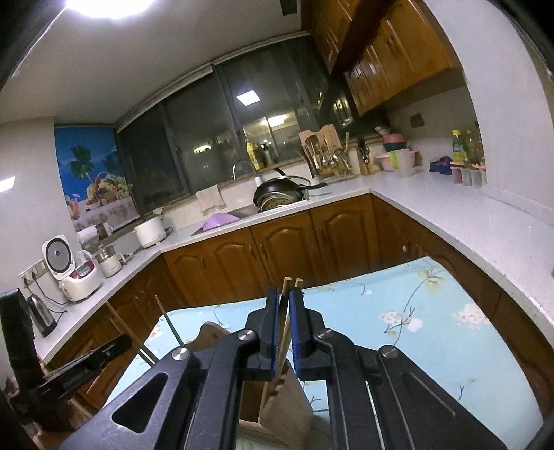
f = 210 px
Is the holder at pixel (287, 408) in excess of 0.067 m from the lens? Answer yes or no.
yes
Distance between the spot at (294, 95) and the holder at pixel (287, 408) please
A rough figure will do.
1.9 m
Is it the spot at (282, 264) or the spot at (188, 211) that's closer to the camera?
the spot at (282, 264)
